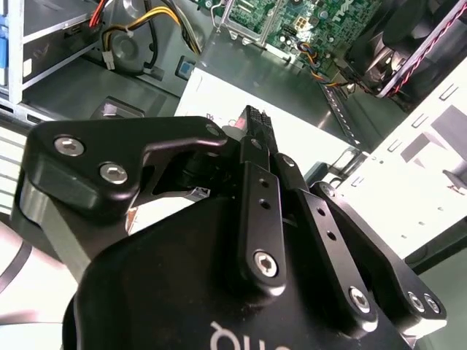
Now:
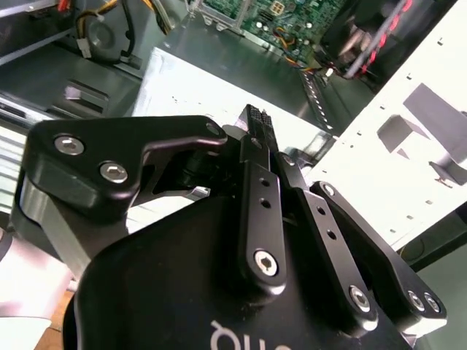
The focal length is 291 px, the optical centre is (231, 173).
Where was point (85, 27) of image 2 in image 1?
[110, 40]
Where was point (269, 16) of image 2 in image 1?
[292, 30]
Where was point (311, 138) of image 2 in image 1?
[340, 153]
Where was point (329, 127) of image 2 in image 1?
[357, 142]
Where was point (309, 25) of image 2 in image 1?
[331, 40]
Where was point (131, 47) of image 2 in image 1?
[154, 59]
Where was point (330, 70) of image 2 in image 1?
[353, 84]
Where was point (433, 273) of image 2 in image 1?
[435, 274]
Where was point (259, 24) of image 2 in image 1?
[282, 38]
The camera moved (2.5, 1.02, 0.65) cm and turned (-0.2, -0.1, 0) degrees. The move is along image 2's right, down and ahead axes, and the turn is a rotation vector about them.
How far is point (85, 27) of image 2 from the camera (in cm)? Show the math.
Match in image 1: (110, 40)
Lens distortion: small
Corrected for the turn = (110, 40) rotated by (0.2, 0.1, 0) degrees = (110, 39)
Shift in x = 110 - 85 = 25 px
Pixels from centre = 110 - 231 = -121 px
Depth = (focal length * move right - pixels from centre * move ahead) / shift = (291 * 2.5 - (-121) * 0.65) / 25 = (727.5 - (-78.65)) / 25 = 806.15 / 25 = 32.2 cm
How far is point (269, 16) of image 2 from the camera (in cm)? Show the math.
Match in image 1: (292, 30)
Lens distortion: small
Corrected for the turn = (292, 30) rotated by (0.2, 0.1, 0) degrees = (293, 29)
Shift in x = 293 - 269 = 24 px
Pixels from centre = 293 - 231 = 62 px
Depth = (focal length * move right - pixels from centre * move ahead) / shift = (291 * 2.5 - 62 * 0.65) / 24 = (727.5 - 40.3) / 24 = 687.2 / 24 = 28.6 cm
